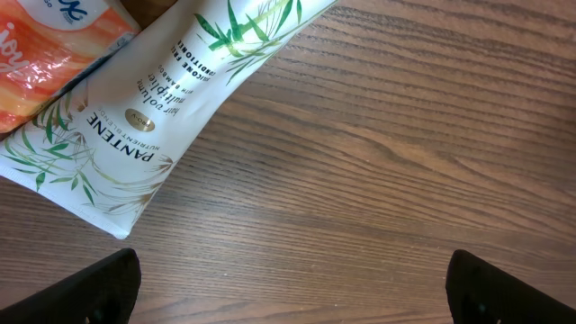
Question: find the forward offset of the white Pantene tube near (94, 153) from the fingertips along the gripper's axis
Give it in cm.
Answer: 4.9

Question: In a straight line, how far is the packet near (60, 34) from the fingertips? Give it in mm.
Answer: 124

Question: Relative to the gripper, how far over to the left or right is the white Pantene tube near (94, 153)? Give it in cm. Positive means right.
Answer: -8.7

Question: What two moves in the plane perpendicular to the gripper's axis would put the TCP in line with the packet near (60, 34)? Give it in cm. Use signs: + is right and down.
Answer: -9.0, -6.7

